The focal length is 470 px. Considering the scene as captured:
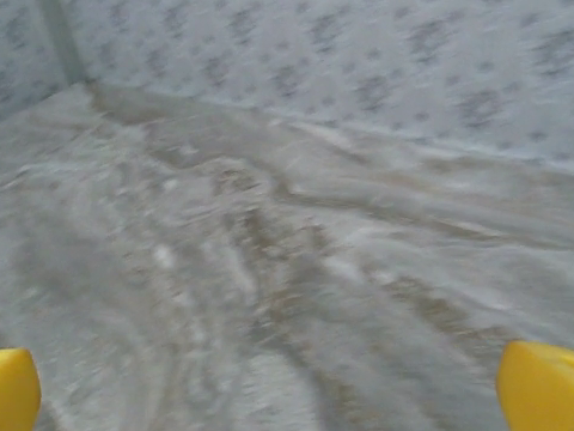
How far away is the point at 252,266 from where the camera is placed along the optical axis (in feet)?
1.27

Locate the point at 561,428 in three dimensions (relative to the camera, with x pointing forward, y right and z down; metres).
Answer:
(0.080, 0.045, 0.035)

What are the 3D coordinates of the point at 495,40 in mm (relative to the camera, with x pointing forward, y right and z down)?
(436, 195, -164)

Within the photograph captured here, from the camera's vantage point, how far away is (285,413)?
0.946ft

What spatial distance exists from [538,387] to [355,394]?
223 mm

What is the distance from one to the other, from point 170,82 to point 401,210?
44.0 cm

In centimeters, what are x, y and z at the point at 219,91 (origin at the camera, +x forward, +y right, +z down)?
(65.6, -9.7, -17.7)

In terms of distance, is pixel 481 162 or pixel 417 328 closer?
pixel 417 328

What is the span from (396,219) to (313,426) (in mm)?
198

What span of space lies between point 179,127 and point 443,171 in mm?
326

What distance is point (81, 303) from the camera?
0.37 meters

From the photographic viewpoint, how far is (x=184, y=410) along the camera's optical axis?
0.29m

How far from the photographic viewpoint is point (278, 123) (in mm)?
574

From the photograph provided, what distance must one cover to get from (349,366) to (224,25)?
455 mm

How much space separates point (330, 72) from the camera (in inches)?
21.49

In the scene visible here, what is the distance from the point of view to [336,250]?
0.39 meters

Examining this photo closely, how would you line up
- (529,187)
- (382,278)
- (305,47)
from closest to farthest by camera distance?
(382,278), (529,187), (305,47)

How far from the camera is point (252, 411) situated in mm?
291

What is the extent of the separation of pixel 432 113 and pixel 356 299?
0.849ft

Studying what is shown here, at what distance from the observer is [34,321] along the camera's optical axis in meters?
0.36

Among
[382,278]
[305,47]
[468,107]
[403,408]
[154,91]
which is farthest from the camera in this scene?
[154,91]

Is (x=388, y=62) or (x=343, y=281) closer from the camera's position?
(x=343, y=281)

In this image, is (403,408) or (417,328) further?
(417,328)
